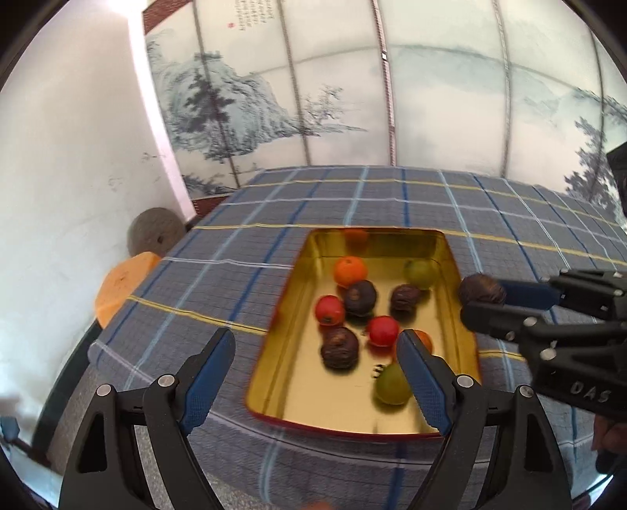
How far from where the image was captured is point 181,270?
1.241 feet

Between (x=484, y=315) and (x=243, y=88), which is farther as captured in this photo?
(x=243, y=88)

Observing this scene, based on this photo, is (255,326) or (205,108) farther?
(205,108)

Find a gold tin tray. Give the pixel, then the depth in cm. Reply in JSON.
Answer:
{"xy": [298, 377], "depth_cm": 21.1}

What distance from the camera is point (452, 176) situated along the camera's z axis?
1.731 feet

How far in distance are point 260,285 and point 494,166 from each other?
39.48 inches

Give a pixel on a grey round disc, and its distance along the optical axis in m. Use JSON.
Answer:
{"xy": [157, 232], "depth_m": 1.345}

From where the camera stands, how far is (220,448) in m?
0.157

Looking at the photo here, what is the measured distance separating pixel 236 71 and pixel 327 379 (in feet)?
4.567

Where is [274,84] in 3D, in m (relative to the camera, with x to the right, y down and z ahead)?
(-0.199, -0.902, 0.944)

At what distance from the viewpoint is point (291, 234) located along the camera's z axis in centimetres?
40.5

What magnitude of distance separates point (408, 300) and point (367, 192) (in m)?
0.327

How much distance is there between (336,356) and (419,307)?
0.374 feet

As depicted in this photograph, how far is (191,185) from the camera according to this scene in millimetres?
1518

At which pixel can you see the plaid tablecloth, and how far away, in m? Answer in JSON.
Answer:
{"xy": [392, 196], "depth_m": 0.463}

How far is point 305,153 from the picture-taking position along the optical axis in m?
1.165

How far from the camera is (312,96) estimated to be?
919 millimetres

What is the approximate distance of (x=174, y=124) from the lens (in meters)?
1.191

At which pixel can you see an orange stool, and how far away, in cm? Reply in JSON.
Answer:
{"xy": [122, 285], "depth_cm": 66.4}

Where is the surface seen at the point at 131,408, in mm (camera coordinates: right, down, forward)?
(-63, 49, 54)

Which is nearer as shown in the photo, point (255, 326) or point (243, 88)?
point (255, 326)

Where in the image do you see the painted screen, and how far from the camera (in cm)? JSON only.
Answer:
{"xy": [314, 79], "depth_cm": 84.9}
